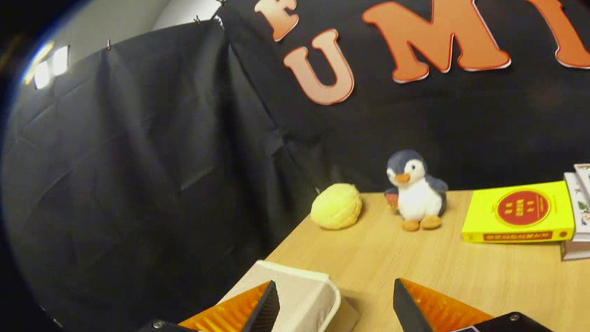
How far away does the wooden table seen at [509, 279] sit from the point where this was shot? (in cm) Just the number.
17.5
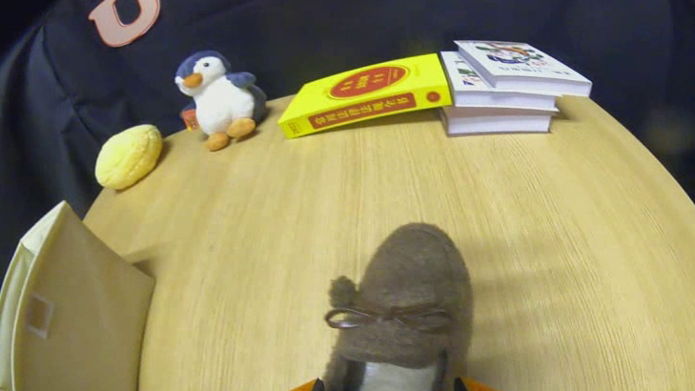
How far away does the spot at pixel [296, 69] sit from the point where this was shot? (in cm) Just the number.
67.6
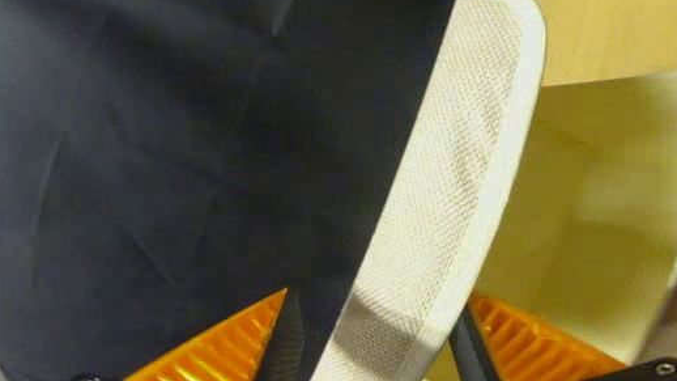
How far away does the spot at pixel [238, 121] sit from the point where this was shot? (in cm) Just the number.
84.8
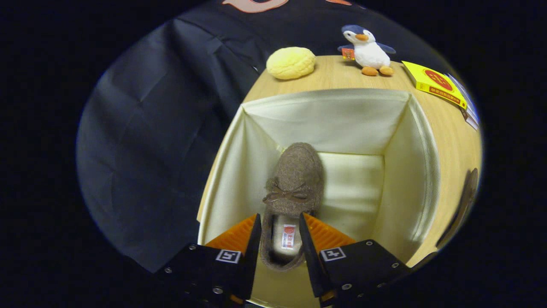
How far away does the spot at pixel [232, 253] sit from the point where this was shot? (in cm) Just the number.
6.4
